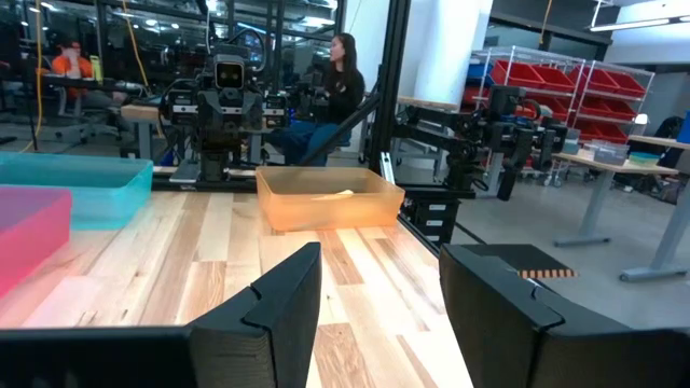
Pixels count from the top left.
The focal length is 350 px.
From the lens, the point at (82, 137) is about 401.0 centimetres away.
The distance from the camera to the point at (5, 282) comes out to 35.8 centimetres.
Of the point at (60, 104) and the point at (339, 324), the one in front from the camera's view is the point at (339, 324).
Taking depth into account, the point at (5, 282) and the point at (468, 360) are 47.4 centimetres apart.
The point at (612, 279) is at a depth of 255.5 centimetres.
In this image, the depth of the point at (347, 309) is roughly 40.7 centimetres.
From the lens, the point at (468, 360) is about 8.6 centimetres away.
